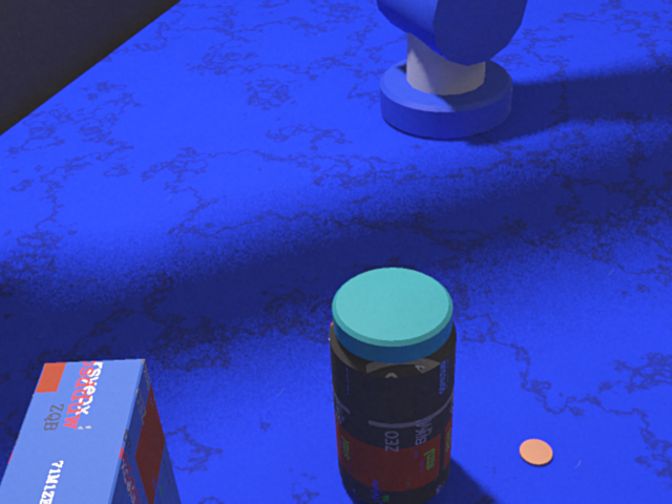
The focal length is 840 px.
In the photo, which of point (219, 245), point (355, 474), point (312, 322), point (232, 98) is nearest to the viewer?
point (355, 474)

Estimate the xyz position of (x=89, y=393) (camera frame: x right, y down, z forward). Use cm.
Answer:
(-9.1, 5.2, 31.0)

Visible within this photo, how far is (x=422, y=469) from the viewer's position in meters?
0.452

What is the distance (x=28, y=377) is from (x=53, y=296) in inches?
3.43

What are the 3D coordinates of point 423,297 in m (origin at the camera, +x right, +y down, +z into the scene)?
(0.044, 0.023, 0.422)

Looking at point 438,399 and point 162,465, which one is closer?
point 162,465

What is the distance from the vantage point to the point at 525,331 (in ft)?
1.924

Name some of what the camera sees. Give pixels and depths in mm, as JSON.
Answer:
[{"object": "jar", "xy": [393, 384], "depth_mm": 409}, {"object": "coin", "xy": [536, 453], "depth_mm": 499}]

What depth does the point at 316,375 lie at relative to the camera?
0.562 meters

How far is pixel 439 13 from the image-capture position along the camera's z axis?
28.55 inches

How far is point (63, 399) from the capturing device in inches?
12.14

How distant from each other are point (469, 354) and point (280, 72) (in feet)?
1.593

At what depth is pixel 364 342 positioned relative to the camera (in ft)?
1.317

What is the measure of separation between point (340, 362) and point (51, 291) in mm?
319

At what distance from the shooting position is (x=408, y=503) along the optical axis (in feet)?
1.526

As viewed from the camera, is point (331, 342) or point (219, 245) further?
point (219, 245)

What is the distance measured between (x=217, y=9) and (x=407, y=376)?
0.825 metres

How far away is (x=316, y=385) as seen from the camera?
55.4cm
